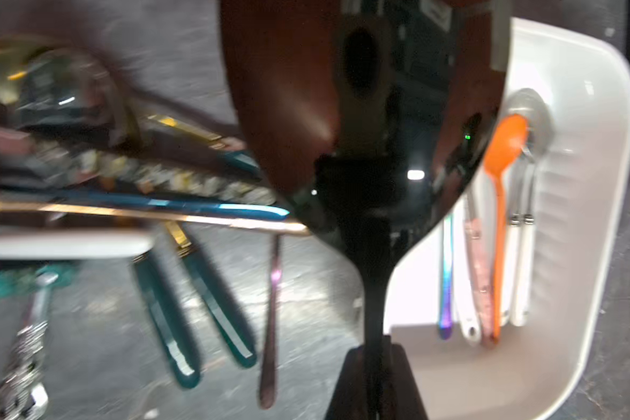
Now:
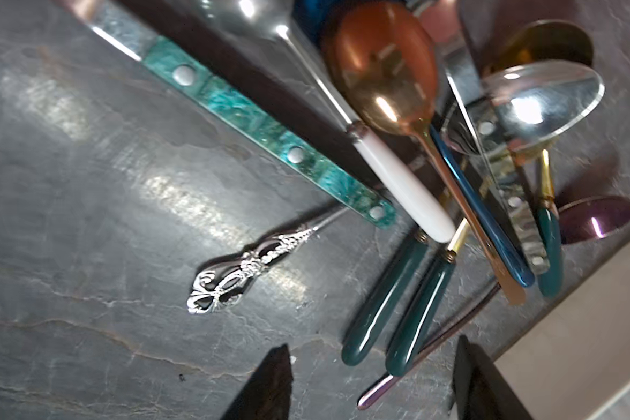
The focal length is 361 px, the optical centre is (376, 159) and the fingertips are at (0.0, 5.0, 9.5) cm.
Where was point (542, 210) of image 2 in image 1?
[224, 153]
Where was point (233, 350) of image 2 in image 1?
out of view
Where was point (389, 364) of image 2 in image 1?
[239, 362]
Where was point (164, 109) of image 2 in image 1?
out of view
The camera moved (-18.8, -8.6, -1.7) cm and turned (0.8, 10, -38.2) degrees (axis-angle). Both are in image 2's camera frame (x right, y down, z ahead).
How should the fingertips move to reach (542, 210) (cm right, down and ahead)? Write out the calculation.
In image 1: (224, 153)
Lens distortion: small
With the camera's turn undone = (224, 153) rotated by (-0.8, -10, 38.2) degrees = (188, 35)
Shift in x = 188 − 542 = -354 px
Pixels from centre = 188 − 376 = -188 px
Depth = (focal length × move right − pixels from centre × move ahead) ÷ shift = (361 × (-18.8) − (-188) × (-1.7)) ÷ (-354) = (-6786.8 − 319.6) ÷ (-354) = -7106.4 ÷ (-354) = 20.1 cm
Right of the camera ≈ 9.3 cm
Down from the camera ≈ 2.7 cm
Offset = (right, down, depth) − fingertips = (9.3, 2.7, 20.1) − (0.0, 5.0, 9.5) = (9.3, -2.3, 10.6) cm
Between the fingers? no
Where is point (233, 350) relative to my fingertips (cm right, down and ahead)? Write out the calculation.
In image 1: out of view, so can't triangulate
Estimated depth ≈ 19.0 cm
Right of the camera ≈ -7.5 cm
Down from the camera ≈ 9.4 cm
Offset = (right, down, depth) − fingertips = (-7.5, 9.4, 19.0) − (0.0, 5.0, 9.5) = (-7.5, 4.4, 9.5) cm
Between the fingers? no
